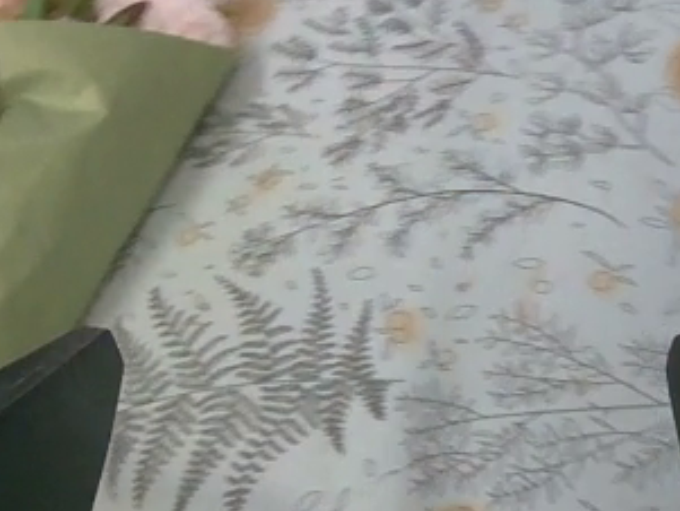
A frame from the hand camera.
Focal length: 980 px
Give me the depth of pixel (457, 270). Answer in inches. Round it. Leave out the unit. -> 15
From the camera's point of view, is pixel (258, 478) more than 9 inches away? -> Yes.
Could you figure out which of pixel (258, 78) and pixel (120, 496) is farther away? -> pixel (258, 78)
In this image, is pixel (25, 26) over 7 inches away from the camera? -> Yes.
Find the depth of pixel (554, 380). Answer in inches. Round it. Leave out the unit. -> 14
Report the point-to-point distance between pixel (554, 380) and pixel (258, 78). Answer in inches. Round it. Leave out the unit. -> 8
